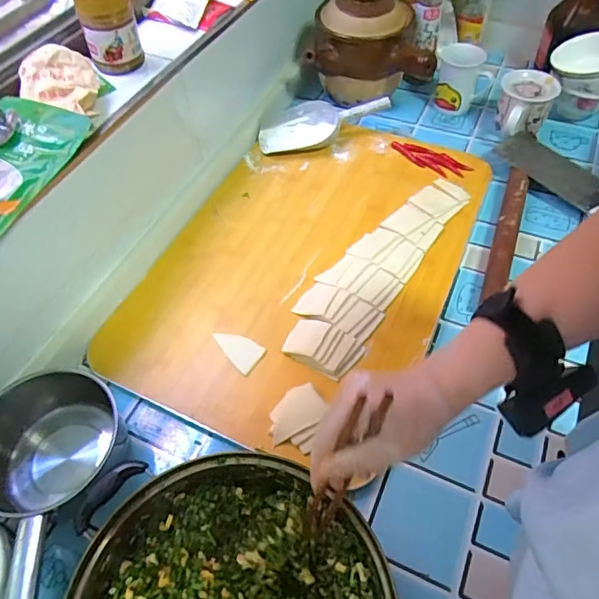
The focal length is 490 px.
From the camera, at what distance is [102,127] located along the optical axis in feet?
1.847

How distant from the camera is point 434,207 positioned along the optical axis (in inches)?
28.76

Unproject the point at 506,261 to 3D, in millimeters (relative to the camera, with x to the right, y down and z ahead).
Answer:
(278, -51, 659)

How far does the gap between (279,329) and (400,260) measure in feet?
0.633

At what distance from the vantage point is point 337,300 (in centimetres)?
63.6

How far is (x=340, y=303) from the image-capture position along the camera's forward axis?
63.4cm

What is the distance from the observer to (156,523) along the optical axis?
1.589 ft

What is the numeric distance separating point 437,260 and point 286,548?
41.7cm

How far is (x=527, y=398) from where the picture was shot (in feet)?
1.186

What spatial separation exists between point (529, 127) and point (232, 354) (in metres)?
0.613

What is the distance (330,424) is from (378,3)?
0.726 m

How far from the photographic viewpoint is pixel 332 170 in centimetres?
80.5

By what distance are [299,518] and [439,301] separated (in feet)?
1.110

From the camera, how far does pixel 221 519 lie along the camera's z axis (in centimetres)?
48.6

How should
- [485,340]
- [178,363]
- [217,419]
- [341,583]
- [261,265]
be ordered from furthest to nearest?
1. [261,265]
2. [178,363]
3. [217,419]
4. [341,583]
5. [485,340]

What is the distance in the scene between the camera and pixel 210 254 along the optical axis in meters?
0.685

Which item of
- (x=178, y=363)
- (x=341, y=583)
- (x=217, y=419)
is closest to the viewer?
(x=341, y=583)

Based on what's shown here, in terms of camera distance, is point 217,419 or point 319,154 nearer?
point 217,419

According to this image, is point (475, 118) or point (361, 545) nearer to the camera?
point (361, 545)

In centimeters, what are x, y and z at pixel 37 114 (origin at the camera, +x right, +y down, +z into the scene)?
(-28.4, -20.1, 53.4)

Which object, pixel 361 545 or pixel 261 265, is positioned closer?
pixel 361 545

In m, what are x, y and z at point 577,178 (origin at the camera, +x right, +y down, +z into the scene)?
(0.425, -0.186, 0.753)

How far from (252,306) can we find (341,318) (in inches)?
4.73
